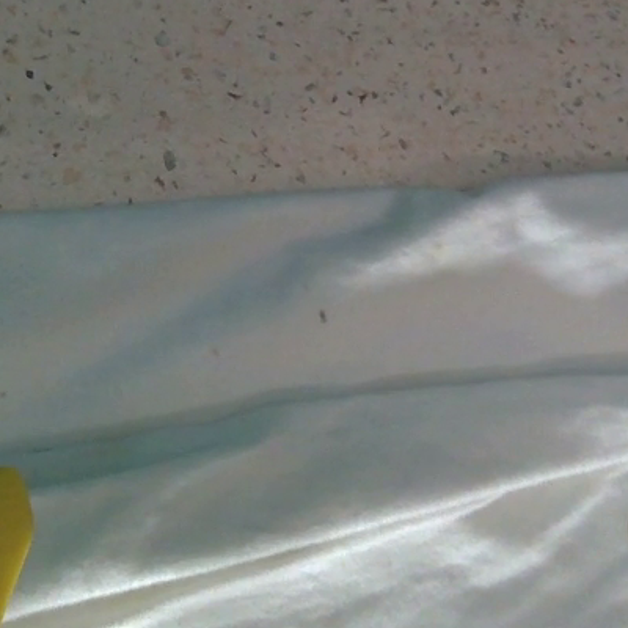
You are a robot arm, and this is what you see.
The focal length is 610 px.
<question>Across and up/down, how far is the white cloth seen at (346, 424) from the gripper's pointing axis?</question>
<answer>right by 0.5 cm, down by 4.9 cm</answer>
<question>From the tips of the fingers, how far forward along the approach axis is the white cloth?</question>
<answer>approximately 7.6 cm</answer>
